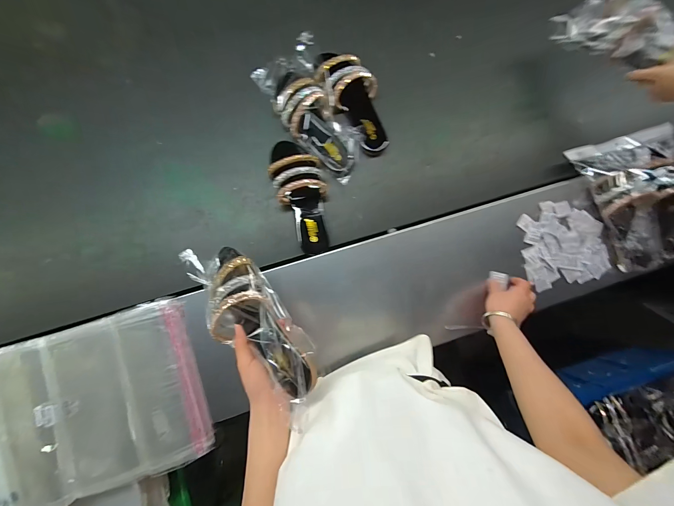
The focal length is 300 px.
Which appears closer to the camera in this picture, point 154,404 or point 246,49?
point 154,404

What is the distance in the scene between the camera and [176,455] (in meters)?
0.518

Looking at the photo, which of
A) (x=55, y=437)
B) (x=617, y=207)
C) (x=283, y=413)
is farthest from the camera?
(x=617, y=207)

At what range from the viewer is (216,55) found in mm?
709

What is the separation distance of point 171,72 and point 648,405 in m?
1.542

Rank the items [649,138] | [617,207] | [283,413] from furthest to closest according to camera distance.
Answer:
[649,138], [617,207], [283,413]

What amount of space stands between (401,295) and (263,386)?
0.349 m

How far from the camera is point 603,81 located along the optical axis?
64.3 cm

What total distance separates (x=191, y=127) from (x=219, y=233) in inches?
11.12

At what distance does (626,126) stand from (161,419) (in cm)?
112.0

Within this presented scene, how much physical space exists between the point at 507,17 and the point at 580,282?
620 mm

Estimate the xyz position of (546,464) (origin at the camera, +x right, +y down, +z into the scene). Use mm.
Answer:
(147, 149, 210)

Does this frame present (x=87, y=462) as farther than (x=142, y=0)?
No

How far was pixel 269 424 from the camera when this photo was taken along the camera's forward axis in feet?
1.251

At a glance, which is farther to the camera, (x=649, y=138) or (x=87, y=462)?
(x=649, y=138)

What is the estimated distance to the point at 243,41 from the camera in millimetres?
722

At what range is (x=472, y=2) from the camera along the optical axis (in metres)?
0.694

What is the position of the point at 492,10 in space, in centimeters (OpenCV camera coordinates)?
(35.8, -55.8, 68.7)

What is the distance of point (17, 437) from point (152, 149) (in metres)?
0.561

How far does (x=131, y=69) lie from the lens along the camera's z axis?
63.2cm

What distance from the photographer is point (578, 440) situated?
316mm

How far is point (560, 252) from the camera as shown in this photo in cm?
62.0

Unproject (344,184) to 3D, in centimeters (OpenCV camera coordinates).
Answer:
(1.7, -14.7, 64.3)
